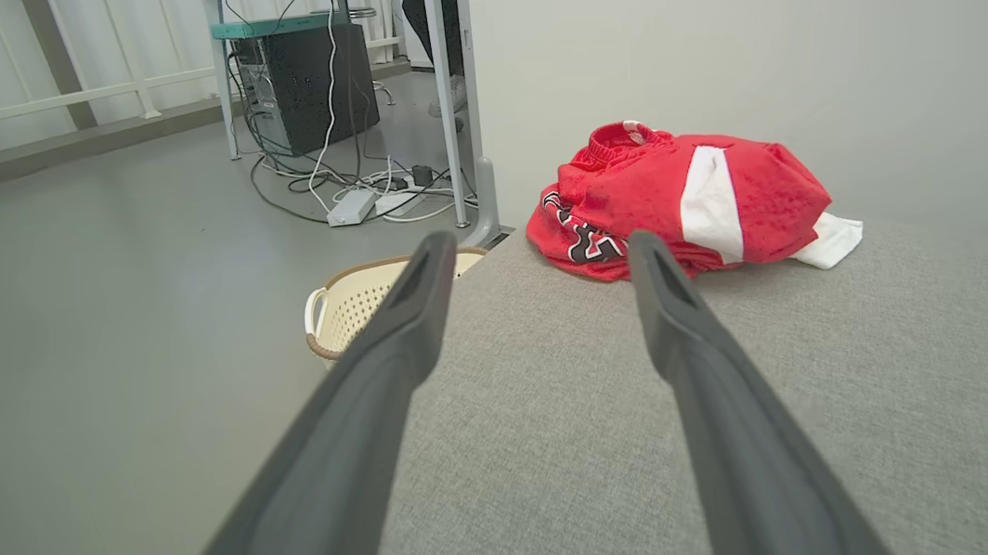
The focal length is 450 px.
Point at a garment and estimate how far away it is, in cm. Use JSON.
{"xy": [720, 192], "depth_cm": 30.9}
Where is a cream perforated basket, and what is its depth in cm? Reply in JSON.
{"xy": [340, 303], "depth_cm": 78.2}
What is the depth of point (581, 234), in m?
0.36
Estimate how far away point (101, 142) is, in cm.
197.0
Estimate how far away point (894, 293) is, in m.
0.32
